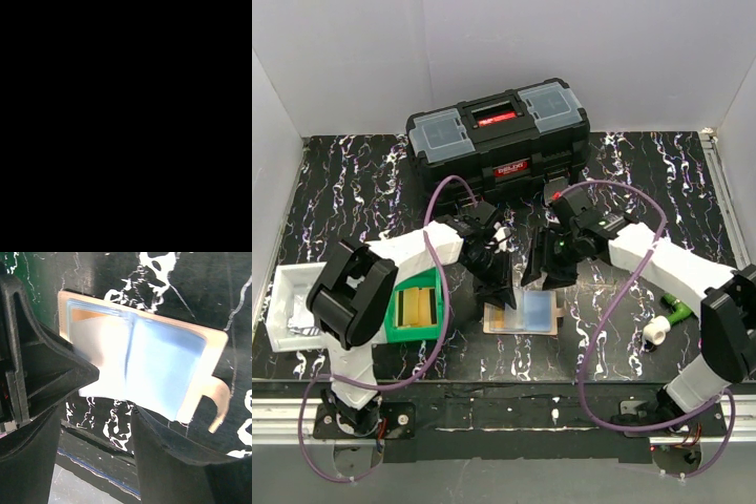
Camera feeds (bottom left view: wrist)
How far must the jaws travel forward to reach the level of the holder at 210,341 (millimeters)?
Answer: Approximately 56 mm.
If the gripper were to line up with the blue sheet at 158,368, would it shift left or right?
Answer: Right, that's it.
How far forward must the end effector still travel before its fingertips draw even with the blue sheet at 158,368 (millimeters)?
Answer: Around 61 mm to go.
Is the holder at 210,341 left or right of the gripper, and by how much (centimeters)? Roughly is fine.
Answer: For the holder at 210,341: 9 cm right.
